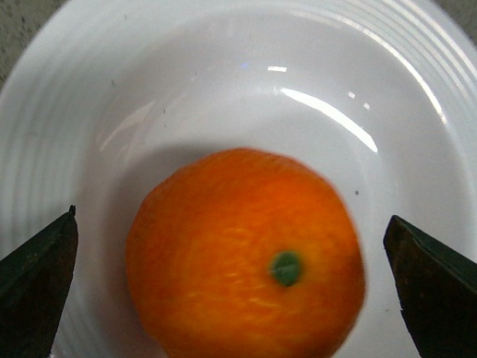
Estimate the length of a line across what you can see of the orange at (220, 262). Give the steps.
Physical size ≈ 6.4 cm
Endpoints: (126, 262), (362, 262)
Size in the image = 362 − 126 = 236 px
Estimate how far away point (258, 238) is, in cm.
8.7
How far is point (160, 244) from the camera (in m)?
0.10
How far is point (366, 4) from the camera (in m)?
0.15
